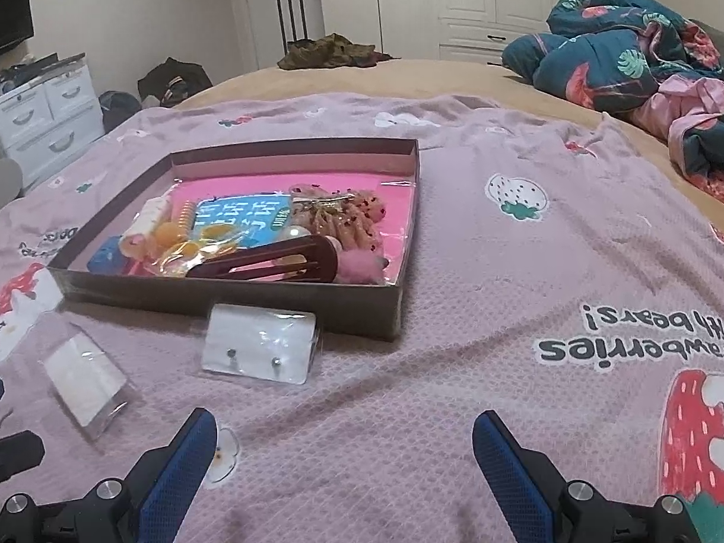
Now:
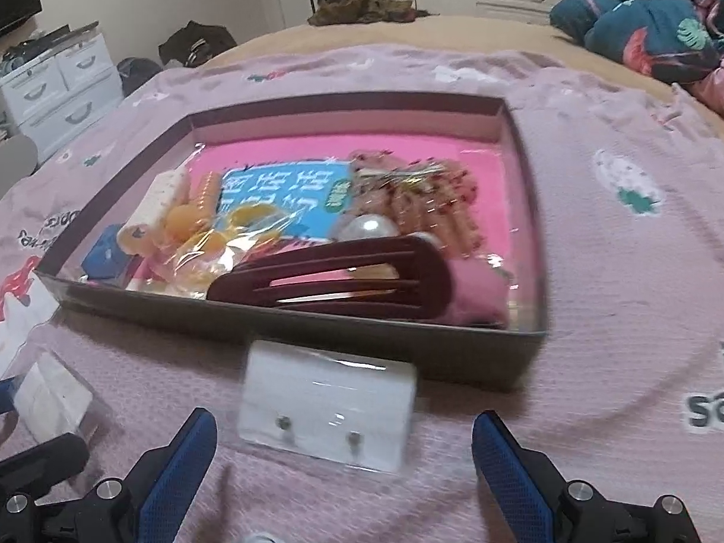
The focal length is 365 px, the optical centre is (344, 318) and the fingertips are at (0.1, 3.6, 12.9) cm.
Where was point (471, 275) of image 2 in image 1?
[356, 258]
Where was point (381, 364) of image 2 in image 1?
[294, 314]
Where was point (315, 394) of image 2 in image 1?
[252, 335]
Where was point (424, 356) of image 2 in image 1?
[323, 312]
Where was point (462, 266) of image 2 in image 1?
[351, 253]
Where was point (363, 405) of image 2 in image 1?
[282, 341]
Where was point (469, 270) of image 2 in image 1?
[355, 255]
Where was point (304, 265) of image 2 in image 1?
[250, 258]
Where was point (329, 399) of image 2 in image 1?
[260, 338]
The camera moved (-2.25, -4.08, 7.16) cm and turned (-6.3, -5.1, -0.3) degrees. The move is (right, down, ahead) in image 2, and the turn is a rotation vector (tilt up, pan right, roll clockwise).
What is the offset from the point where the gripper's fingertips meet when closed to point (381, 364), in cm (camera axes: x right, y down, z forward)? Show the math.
Same point in image 1: (294, 314)
Lens distortion: small
Corrected for the turn = (294, 314) rotated by (6.3, 5.1, 0.3) degrees = (327, 274)
Shift in y = 274 - 364 = -90 px
Pixels from centre = 274 - 318 = -44 px
Depth = (focal length * move down - pixels from centre * move ahead) / shift = (365 * (-4.08) - (-44) * 7.16) / (-90) = (-1489.2 - (-315.04)) / (-90) = -1174.16 / (-90) = 13.0 cm
Right of the camera = (x - centre x) * depth / focal length = (381 - 344) * 13.0 / 365 = 1.3 cm
Down from the camera = (y - centre y) * depth / focal length = (364 - 318) * 13.0 / 365 = 1.6 cm
Offset = (right, down, depth) - fingertips = (1.3, 1.6, 13.0) - (0.1, 3.6, 12.9) = (1.2, -2.0, 0.1) cm
Between the fingers? no
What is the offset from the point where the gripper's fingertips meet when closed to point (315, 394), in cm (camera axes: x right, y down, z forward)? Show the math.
Same point in image 1: (252, 335)
Lens distortion: small
Corrected for the turn = (252, 335) rotated by (6.3, 5.1, 0.3) degrees = (286, 294)
Shift in y = 294 - 394 = -100 px
Pixels from centre = 294 - 318 = -24 px
Depth = (focal length * move down - pixels from centre * move ahead) / shift = (365 * (-4.08) - (-24) * 7.16) / (-100) = (-1489.2 - (-171.84)) / (-100) = -1317.36 / (-100) = 13.2 cm
Right of the camera = (x - centre x) * depth / focal length = (315 - 344) * 13.2 / 365 = -1.0 cm
Down from the camera = (y - centre y) * depth / focal length = (394 - 318) * 13.2 / 365 = 2.7 cm
Offset = (right, down, depth) - fingertips = (-1.0, 2.7, 13.2) - (0.1, 3.6, 12.9) = (-1.1, -0.9, 0.3) cm
Between the fingers? yes
